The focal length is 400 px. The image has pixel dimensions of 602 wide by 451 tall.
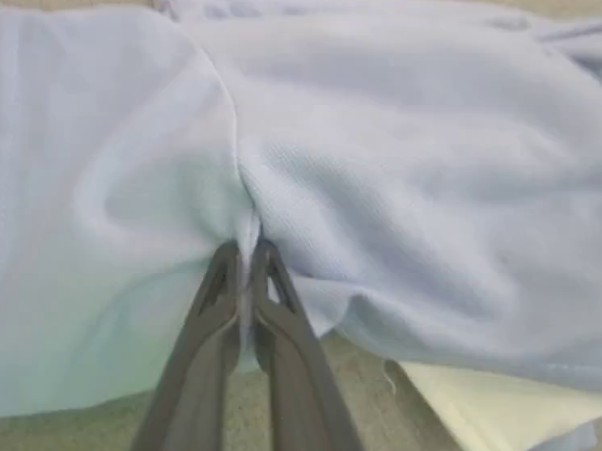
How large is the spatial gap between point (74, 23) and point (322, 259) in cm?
12.2

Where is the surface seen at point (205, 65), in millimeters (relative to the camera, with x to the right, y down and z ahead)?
(-33, -56, 135)

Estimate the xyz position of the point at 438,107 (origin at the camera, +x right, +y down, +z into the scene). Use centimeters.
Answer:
(5.1, -4.4, 15.6)

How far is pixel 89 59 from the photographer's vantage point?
129mm

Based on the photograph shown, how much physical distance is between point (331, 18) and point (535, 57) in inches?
3.18

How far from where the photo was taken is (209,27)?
147 mm

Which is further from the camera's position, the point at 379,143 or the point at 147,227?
the point at 379,143

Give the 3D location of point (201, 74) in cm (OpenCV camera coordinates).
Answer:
(-3.4, -5.2, 13.2)

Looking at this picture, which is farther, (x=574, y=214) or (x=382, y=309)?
(x=574, y=214)

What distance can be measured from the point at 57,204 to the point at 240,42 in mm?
87

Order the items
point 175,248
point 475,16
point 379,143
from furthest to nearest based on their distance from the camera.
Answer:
1. point 475,16
2. point 379,143
3. point 175,248

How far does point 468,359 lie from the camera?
132 mm

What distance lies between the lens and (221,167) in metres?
0.116

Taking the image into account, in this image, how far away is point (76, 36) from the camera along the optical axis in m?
0.130

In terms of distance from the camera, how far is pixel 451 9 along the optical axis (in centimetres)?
19.5

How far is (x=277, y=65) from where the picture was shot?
14.5 cm

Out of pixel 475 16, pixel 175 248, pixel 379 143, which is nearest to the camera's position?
pixel 175 248

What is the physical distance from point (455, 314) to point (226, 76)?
0.363ft

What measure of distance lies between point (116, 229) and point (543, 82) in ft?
0.540

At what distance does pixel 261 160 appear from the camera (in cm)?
12.2

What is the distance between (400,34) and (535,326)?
114 millimetres

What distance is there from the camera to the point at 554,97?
16.2cm
